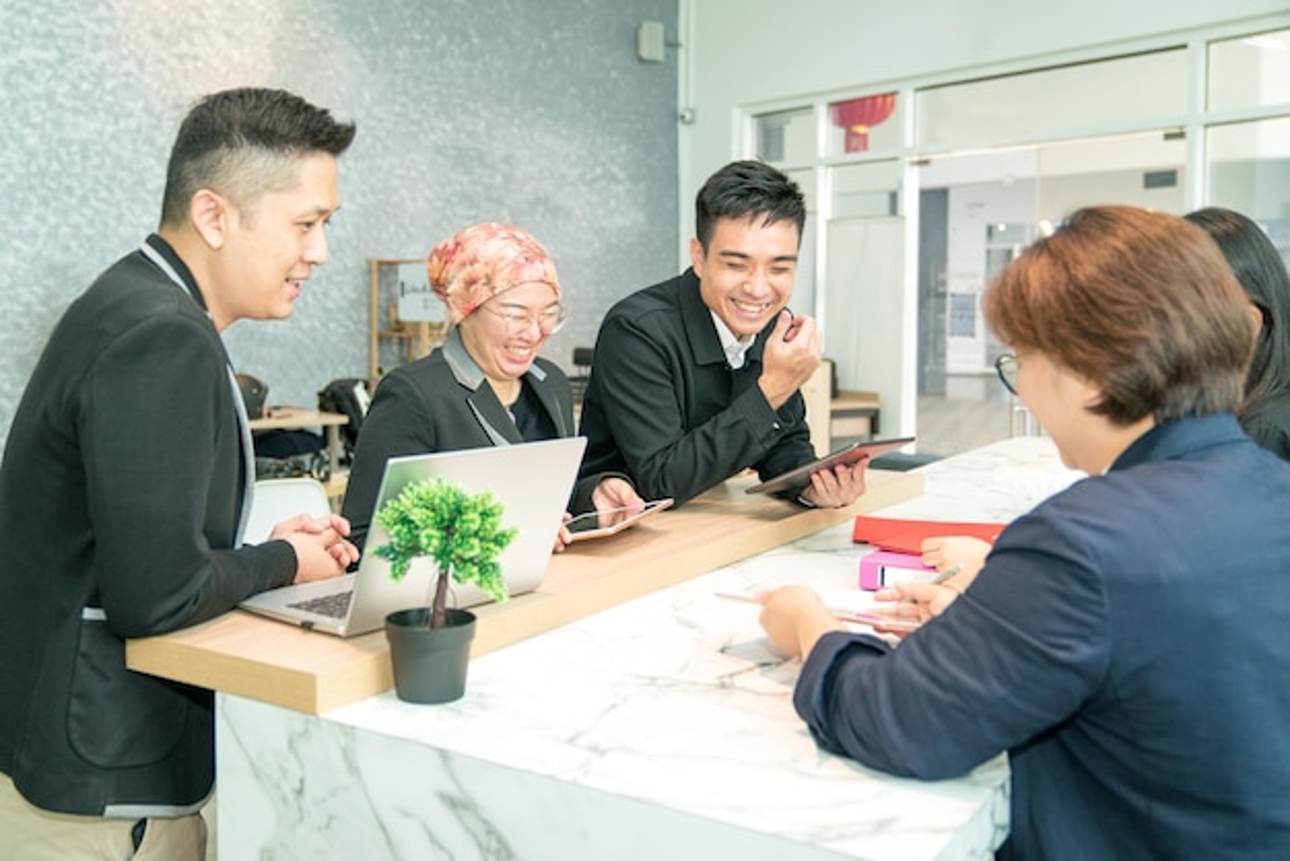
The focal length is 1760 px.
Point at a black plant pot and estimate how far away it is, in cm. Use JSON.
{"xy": [429, 656], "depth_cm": 181.7}
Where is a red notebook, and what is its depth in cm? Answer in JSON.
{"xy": [915, 532], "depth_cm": 245.7}
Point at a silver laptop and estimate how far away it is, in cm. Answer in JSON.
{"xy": [472, 470], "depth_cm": 186.0}
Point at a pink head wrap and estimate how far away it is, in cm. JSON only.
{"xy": [487, 266], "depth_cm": 256.4}
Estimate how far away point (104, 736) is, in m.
1.926
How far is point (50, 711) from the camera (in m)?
1.917
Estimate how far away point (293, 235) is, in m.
2.039
